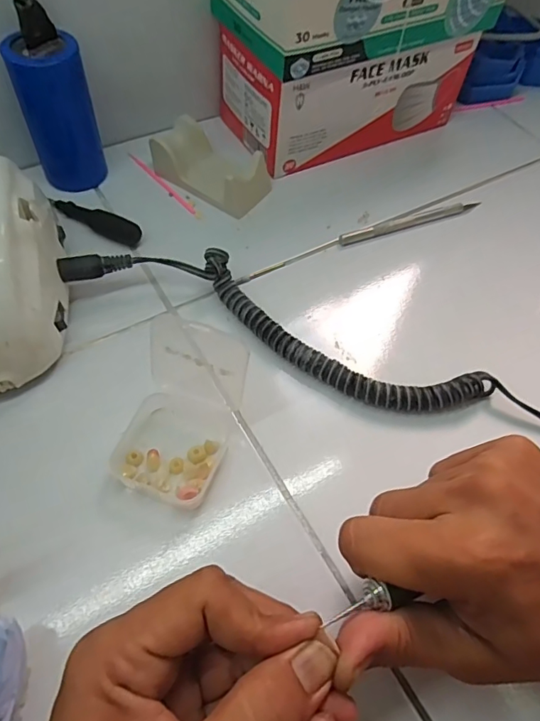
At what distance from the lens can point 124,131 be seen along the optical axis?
0.532m

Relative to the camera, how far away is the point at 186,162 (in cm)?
41.1

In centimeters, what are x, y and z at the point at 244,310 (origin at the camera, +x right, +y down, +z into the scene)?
(-1.8, -3.4, 33.3)

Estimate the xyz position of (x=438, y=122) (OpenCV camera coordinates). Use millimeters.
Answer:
(158, -225, 465)

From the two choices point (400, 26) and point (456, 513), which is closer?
point (456, 513)

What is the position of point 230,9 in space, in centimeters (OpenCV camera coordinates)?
(-2.9, -25.6, 36.0)

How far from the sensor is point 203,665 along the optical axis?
0.666ft

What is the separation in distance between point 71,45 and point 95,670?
367 mm

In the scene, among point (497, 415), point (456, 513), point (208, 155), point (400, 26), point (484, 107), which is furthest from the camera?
point (484, 107)

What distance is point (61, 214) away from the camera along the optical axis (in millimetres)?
375

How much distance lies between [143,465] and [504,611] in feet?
0.625

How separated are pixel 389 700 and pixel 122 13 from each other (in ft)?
1.915

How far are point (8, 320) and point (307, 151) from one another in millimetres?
272

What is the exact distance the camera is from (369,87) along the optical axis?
393 mm

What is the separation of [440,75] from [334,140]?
4.20 inches

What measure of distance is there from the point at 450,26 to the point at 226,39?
0.174 metres

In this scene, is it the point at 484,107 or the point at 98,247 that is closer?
the point at 98,247

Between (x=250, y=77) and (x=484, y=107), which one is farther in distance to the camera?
(x=484, y=107)

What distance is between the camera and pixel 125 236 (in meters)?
0.367

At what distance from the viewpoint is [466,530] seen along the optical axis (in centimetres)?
19.1

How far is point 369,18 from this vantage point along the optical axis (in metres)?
0.338

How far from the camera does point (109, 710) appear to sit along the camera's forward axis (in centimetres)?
16.7

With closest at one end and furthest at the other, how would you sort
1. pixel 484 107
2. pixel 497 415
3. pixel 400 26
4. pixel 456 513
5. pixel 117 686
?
pixel 117 686 → pixel 456 513 → pixel 497 415 → pixel 400 26 → pixel 484 107
